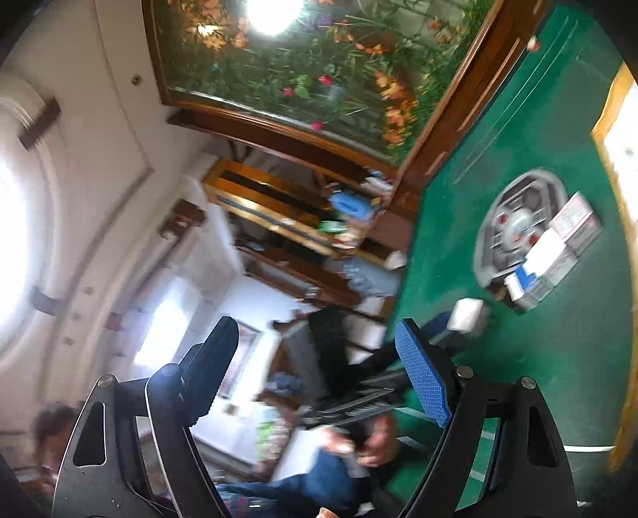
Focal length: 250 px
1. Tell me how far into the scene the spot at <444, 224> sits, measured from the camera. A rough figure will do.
49 centimeters
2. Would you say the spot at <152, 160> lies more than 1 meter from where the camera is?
yes
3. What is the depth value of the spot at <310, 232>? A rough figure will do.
247 centimeters
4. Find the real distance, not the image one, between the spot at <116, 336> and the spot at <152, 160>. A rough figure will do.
197 centimeters
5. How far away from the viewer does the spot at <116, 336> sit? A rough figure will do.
198 centimeters
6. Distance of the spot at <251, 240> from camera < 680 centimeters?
yes
